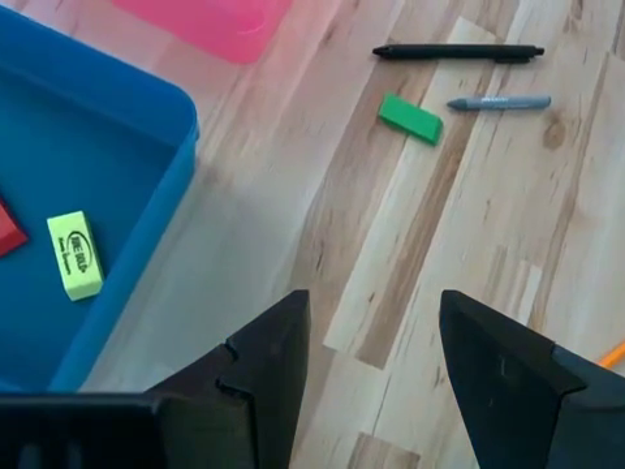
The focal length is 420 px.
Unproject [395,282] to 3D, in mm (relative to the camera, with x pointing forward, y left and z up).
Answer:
(286, -57, -33)

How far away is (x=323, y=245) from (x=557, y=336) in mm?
184

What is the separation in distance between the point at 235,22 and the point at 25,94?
0.139 meters

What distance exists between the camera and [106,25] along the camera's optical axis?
0.967ft

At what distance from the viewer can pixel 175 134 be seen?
269mm

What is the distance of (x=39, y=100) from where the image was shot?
0.909 ft

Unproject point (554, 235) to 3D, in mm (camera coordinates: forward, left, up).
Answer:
(307, -184, -1)

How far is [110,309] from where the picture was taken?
0.228 meters

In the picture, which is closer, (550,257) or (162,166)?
(162,166)

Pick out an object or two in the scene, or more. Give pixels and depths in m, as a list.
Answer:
- yellow-green eraser (73, 254): 0.255 m
- green eraser (409, 117): 0.305 m
- black pen (458, 52): 0.321 m

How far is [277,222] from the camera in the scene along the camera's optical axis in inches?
11.17

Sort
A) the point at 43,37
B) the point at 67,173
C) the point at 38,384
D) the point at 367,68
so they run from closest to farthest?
the point at 43,37, the point at 38,384, the point at 67,173, the point at 367,68

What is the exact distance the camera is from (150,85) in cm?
22.7

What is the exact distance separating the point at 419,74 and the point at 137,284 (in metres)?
0.249

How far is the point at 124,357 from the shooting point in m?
0.257

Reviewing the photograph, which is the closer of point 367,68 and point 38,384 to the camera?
point 38,384

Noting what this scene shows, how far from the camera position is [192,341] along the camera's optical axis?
263 mm

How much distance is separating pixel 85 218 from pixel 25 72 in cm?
10.3
